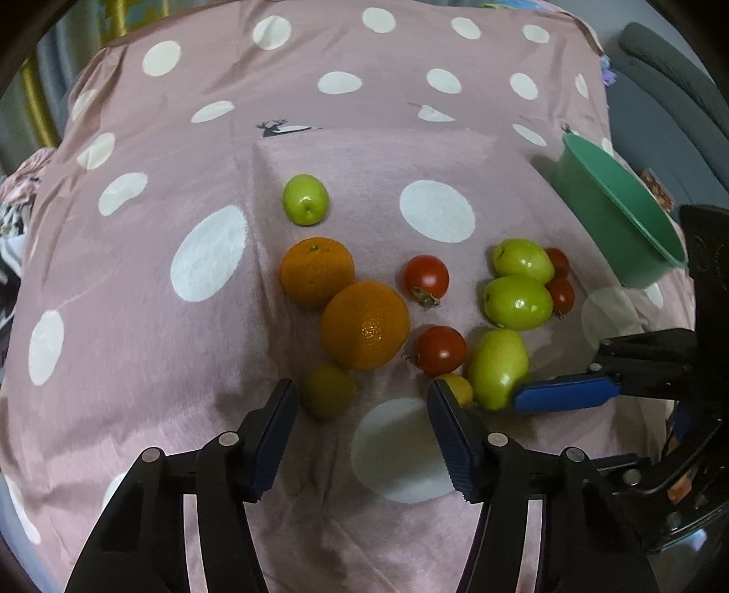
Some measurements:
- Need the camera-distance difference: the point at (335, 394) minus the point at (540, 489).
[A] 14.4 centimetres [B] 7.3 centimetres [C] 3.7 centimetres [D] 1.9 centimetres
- B
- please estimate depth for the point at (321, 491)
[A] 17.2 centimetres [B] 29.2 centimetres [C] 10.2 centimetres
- C
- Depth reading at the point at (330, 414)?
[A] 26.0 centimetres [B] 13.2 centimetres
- B
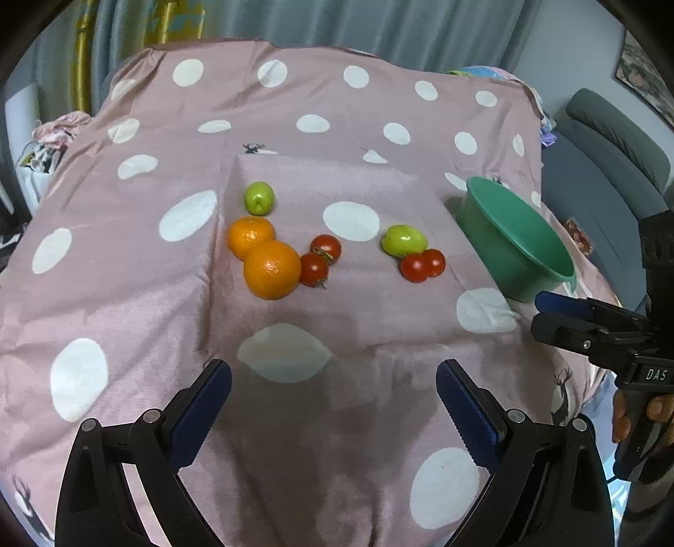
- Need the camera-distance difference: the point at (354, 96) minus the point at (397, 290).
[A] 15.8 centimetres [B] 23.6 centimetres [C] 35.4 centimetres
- B
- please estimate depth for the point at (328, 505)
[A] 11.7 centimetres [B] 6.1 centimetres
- A
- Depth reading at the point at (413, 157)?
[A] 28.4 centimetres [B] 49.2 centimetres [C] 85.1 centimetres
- B
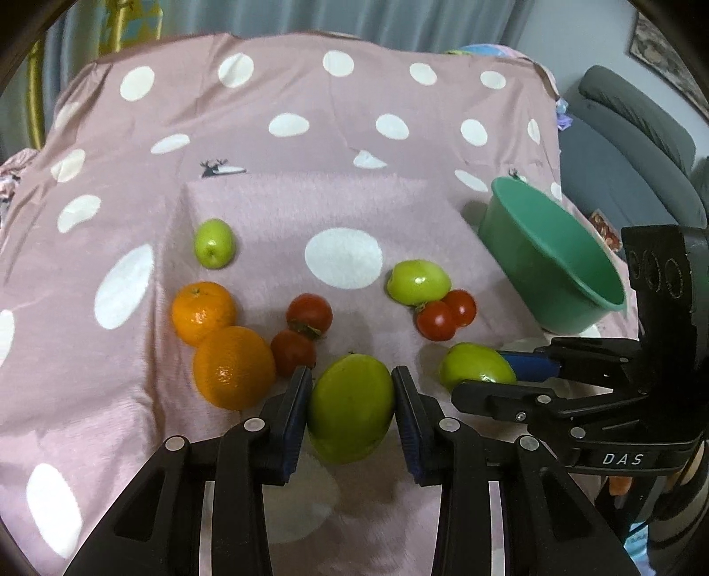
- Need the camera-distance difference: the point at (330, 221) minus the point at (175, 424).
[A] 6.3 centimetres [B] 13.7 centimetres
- B
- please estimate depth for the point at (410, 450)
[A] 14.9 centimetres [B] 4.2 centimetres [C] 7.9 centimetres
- C
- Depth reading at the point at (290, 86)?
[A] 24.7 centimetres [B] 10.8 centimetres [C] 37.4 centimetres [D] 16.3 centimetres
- C
